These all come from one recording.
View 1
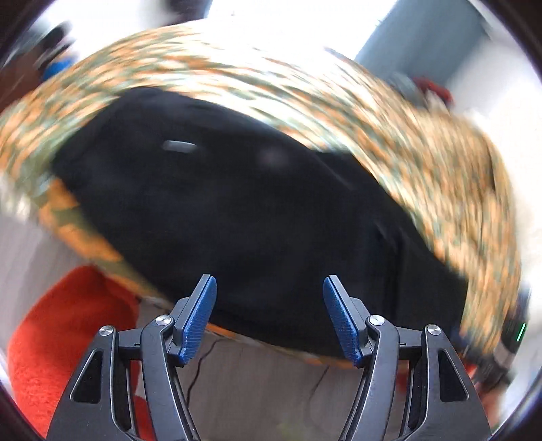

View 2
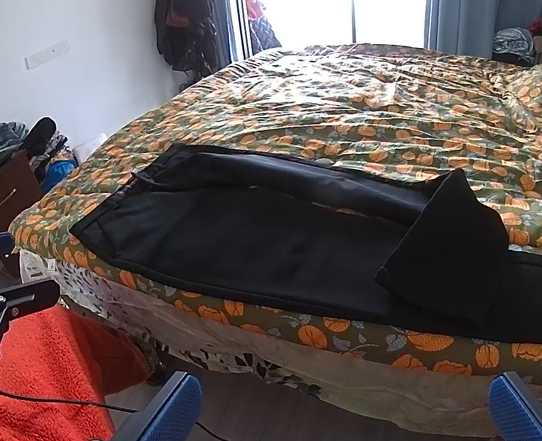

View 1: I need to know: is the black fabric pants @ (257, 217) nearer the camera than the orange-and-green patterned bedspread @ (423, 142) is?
yes
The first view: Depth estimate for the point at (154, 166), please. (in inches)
about 6.8 in
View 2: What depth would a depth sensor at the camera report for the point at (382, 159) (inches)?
about 25.7 in
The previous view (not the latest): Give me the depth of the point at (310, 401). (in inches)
about 20.2 in
